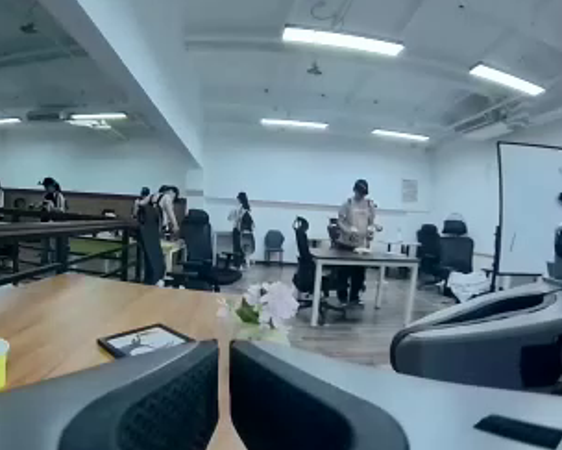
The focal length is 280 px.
Find the real distance, not the image one, between point (370, 134) and point (6, 13). [cm]

I'd say 690 cm.

How much distance lies between point (137, 249) and point (246, 136), point to point? [cm]

Just about 418 cm.

Camera-wise, point (228, 195) or point (137, 249), which is closer?

Point (137, 249) is closest.

Please determine how far apart point (437, 215) and point (228, 195) are. [cm]

Looks like 482 cm.

Report the depth value at point (437, 215). [cm]

I'd estimate 635 cm.

Assess if point (370, 134) is at a larger distance from the camera than point (217, 6).

Yes.

i need the depth for point (6, 13)
[cm]

182 cm.

